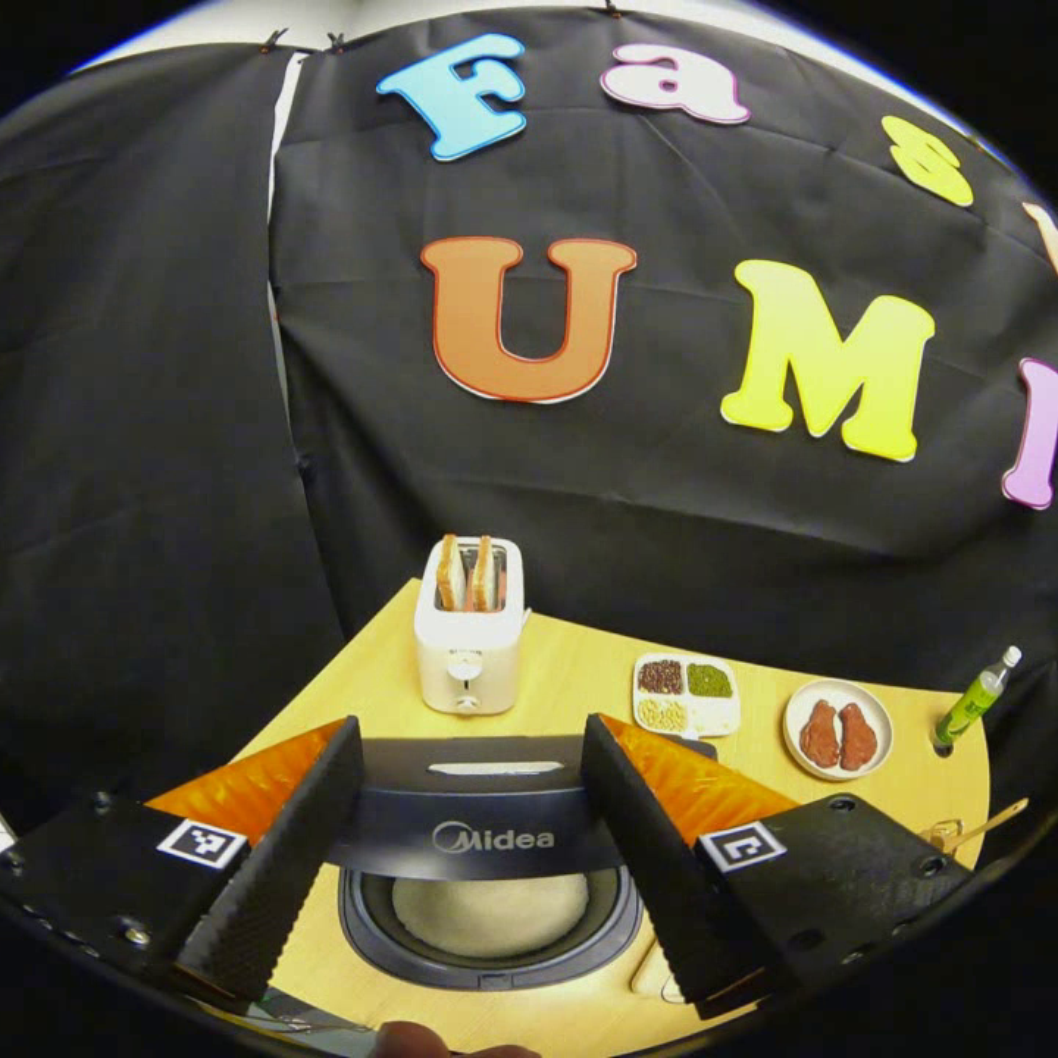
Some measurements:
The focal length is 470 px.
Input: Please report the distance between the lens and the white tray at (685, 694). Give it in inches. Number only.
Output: 22.0
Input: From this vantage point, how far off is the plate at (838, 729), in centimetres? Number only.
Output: 46.6
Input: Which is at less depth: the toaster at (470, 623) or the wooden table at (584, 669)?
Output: toaster
